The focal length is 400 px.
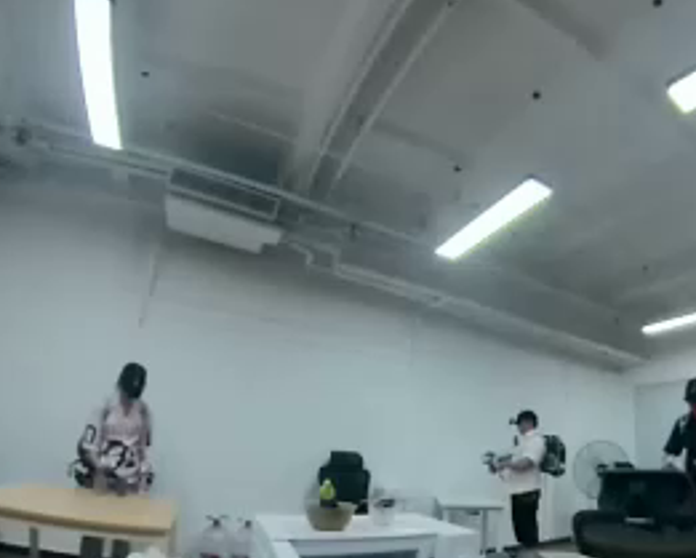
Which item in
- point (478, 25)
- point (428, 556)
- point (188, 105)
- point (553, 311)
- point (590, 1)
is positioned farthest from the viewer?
point (553, 311)

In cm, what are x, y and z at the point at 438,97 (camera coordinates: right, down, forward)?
(61.6, -140.7, 302.5)

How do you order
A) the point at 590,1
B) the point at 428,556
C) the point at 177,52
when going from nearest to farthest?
the point at 428,556 < the point at 590,1 < the point at 177,52

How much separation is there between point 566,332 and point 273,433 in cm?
373.5

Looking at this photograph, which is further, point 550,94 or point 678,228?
point 678,228

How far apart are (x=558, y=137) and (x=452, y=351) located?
2.65 meters

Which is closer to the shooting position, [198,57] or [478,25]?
[478,25]

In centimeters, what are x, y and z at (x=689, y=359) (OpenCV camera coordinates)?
(477.7, 99.7, 427.7)

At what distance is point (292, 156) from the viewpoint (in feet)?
12.11

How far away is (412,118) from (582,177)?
166.0cm

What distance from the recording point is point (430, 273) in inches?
185.30

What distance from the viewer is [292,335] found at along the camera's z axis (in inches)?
164.17

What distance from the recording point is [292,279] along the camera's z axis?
4.37 m

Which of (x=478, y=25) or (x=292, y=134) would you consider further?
(x=292, y=134)

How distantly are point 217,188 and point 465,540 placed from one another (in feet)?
11.05

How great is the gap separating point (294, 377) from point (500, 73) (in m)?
3.19

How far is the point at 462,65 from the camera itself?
2.71 m

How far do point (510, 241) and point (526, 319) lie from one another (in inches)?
38.18

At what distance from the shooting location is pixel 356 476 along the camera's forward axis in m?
3.52

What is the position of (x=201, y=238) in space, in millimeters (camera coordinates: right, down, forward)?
(-1447, -408, 4228)

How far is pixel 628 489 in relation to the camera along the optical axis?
0.94 metres

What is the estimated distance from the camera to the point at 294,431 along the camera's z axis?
384.6cm

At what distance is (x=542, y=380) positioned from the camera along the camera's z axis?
15.845 feet
